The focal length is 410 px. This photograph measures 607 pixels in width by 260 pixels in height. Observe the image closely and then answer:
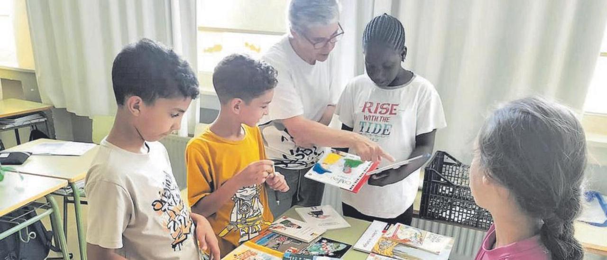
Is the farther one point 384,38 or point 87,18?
point 87,18

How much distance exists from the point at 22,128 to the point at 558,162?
13.3 feet

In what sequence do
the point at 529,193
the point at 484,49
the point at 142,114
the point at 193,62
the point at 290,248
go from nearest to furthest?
the point at 529,193 < the point at 142,114 < the point at 290,248 < the point at 484,49 < the point at 193,62

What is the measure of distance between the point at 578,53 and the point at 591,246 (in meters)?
0.90

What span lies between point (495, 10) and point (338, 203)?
1388 mm

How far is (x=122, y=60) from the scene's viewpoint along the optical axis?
3.21ft

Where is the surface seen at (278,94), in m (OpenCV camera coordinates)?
(-0.09, -0.13, 1.48)

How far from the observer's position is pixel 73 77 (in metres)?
3.20

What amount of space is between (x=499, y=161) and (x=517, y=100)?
0.15m

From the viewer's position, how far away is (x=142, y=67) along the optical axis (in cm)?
97

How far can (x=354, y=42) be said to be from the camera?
232cm

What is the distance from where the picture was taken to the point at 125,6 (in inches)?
113

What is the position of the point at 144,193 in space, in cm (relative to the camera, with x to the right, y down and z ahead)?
(-39, 16, 100)

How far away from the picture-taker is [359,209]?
5.32 ft

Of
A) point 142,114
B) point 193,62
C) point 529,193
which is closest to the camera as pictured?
point 529,193

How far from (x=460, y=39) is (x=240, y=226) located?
4.97ft

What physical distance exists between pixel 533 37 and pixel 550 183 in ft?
5.00

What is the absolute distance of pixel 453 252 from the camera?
2410 millimetres

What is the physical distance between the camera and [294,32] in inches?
59.4

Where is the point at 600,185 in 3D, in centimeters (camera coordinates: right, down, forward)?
(158, 30, 218)

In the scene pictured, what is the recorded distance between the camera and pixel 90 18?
3021 mm

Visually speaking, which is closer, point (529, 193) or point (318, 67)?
point (529, 193)

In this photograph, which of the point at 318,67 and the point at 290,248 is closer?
the point at 290,248
